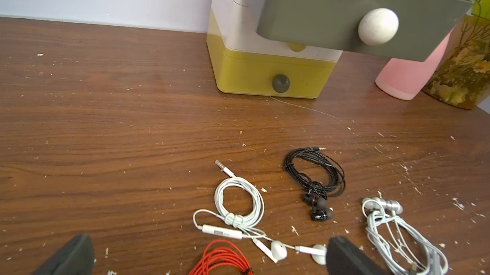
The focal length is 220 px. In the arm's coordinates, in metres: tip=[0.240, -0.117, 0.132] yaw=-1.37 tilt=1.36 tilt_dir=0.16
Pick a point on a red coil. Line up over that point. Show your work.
Red coil: pixel (219, 270)
Spot straight below the gripper: below the picture
Error right in the picture ~ 0.026 m
Error up in the picture ~ 0.028 m
Picture right, in the arm's axes = (cos(yaw), sin(yaw)) = (cos(-1.37), sin(-1.37)) = (0.199, -0.980)
Picture up, in the arm's axes = (-sin(yaw), cos(yaw)) = (0.980, 0.199)
Move = error right * picture right + error up * picture up = 0.026 * (0.199, -0.980) + 0.028 * (0.980, 0.199) = (0.033, -0.020) m
Goal = tip + move = (0.240, -0.117) + (0.033, -0.020) = (0.273, -0.137) m
Distance to move = sqrt(0.033**2 + (-0.020)**2) = 0.039 m
Lined up to begin with (within 0.02 m)? 0.039 >= 0.02, so no
